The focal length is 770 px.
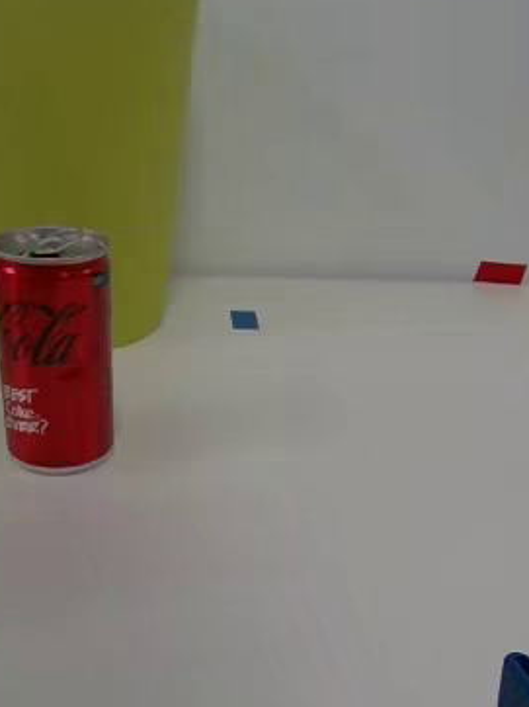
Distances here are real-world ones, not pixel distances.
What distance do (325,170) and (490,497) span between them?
353mm

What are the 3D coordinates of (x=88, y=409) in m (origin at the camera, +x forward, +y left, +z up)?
(0.351, 0.081, -0.026)

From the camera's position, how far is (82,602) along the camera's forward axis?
0.906 feet

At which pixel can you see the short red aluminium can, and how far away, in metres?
[51, 348], 0.329 metres

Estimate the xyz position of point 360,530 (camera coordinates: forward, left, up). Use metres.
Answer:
(0.336, -0.043, -0.079)

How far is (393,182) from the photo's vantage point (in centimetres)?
65.6

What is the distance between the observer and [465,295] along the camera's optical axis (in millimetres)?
660

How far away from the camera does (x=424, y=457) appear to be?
1.320 feet

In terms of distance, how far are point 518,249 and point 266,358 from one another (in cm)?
30.4

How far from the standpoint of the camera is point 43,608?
271mm

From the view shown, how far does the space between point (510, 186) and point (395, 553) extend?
0.439 metres

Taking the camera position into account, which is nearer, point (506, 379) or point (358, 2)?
point (506, 379)

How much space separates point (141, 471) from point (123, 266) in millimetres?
167

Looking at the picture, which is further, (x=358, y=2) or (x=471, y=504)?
(x=358, y=2)

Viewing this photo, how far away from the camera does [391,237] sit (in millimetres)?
675

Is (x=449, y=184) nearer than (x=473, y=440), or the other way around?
(x=473, y=440)

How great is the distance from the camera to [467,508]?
36.0cm

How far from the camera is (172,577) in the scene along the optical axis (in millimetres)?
295
